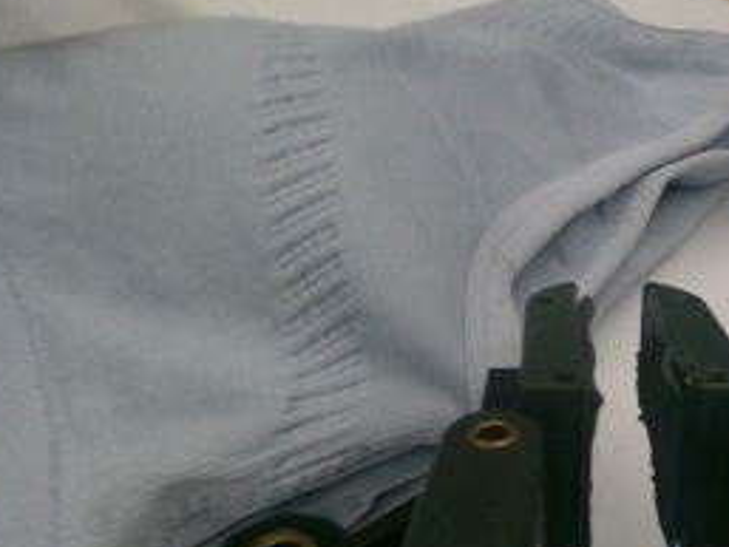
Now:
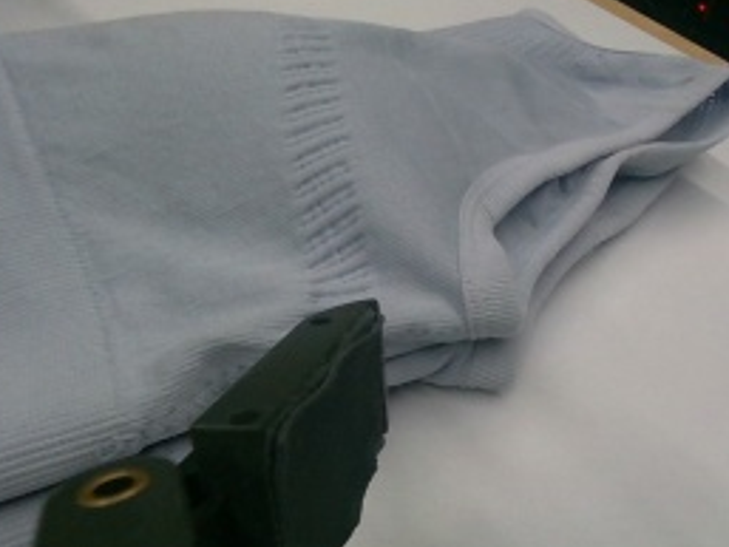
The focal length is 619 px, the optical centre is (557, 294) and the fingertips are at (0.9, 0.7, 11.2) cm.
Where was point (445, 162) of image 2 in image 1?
[455, 207]
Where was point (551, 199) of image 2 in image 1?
[585, 229]
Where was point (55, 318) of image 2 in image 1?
out of view
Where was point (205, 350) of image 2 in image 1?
[158, 488]
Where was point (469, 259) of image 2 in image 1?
[479, 339]
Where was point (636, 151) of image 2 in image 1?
[687, 164]
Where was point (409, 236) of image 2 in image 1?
[407, 320]
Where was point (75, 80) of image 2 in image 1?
[25, 125]
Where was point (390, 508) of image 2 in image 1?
out of view
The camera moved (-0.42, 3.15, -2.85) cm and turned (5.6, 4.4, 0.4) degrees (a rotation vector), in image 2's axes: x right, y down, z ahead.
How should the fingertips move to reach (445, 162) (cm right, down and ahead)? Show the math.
In image 1: (455, 207)
Lens distortion: small
Without the rotation = (455, 207) rotated by (-5.6, -4.4, -0.4) degrees = (406, 268)
Parallax in y = 268 - 162 = 106 px
Pixels from centre = 268 - 294 = -26 px
Depth = (focal length * move down - pixels from centre * move ahead) / parallax = (619 * 3.15 - (-26) * (-2.85)) / 106 = (1949.85 - 74.1) / 106 = 1875.75 / 106 = 17.7 cm
Right of the camera = (x - centre x) * depth / focal length = (445 - 557) * 17.7 / 619 = -3.2 cm
Down from the camera = (y - centre y) * depth / focal length = (162 - 294) * 17.7 / 619 = -3.8 cm
Offset = (right, down, depth) - fingertips = (-3.2, -3.8, 17.7) - (0.9, 0.7, 11.2) = (-4.1, -4.5, 6.5) cm
Between the fingers? no
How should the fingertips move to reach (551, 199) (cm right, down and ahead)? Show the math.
In image 1: (585, 229)
Lens distortion: small
Without the rotation = (585, 229) rotated by (-5.6, -4.4, -0.4) degrees = (537, 290)
Parallax in y = 290 - 199 = 91 px
Pixels from centre = 290 - 294 = -4 px
Depth = (focal length * move down - pixels from centre * move ahead) / parallax = (619 * 3.15 - (-4) * (-2.85)) / 91 = (1949.85 - 11.4) / 91 = 1938.45 / 91 = 21.3 cm
Right of the camera = (x - centre x) * depth / focal length = (551 - 557) * 21.3 / 619 = -0.2 cm
Down from the camera = (y - centre y) * depth / focal length = (199 - 294) * 21.3 / 619 = -3.3 cm
Offset = (right, down, depth) - fingertips = (-0.2, -3.3, 21.3) - (0.9, 0.7, 11.2) = (-1.1, -4.0, 10.1) cm
Between the fingers? no
